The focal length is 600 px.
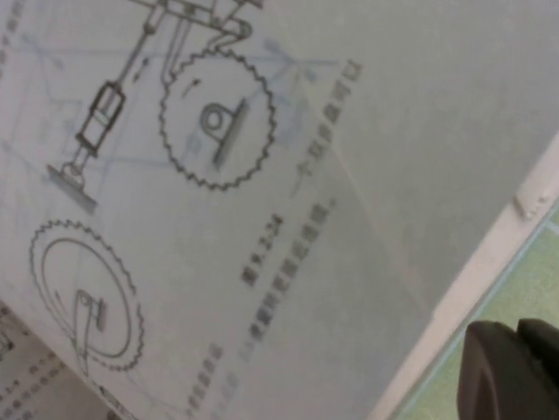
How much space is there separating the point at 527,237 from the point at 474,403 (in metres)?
0.152

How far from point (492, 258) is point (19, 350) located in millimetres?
180

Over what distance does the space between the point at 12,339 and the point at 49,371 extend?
2.0 centimetres

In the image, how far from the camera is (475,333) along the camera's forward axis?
0.351ft

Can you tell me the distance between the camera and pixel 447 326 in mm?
216

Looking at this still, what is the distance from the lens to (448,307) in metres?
0.220

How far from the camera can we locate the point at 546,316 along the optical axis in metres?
0.231

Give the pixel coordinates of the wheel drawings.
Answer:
[216, 120]

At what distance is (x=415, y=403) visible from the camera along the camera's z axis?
0.730 feet

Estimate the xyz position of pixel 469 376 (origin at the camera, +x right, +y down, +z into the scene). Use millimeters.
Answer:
(34, 30, 108)

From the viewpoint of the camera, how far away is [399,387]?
0.659ft

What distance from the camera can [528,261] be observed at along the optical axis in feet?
0.792

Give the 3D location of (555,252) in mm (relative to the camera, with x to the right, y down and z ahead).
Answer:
(109, 17, 241)

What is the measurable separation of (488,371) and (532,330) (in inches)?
0.73

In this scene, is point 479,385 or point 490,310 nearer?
point 479,385

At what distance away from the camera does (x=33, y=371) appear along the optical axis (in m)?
0.213

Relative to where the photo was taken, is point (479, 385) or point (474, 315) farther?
point (474, 315)
